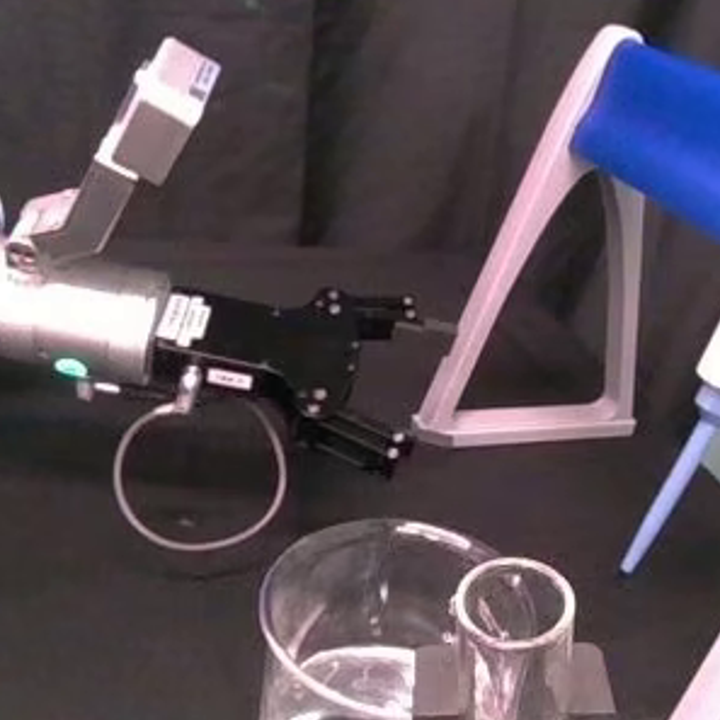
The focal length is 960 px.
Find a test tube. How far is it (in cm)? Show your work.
Position in the image: (512, 602)
Endpoints: (464, 713), (566, 713)
Apparent span = 566 − 464 = 102 px
True span ≈ 1.5 cm
Distance = focal length × true span / apparent span = 960 × 1.5 / 102 = 14.1 cm
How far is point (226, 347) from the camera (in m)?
0.46
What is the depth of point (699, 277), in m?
1.04
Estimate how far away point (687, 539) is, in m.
0.60
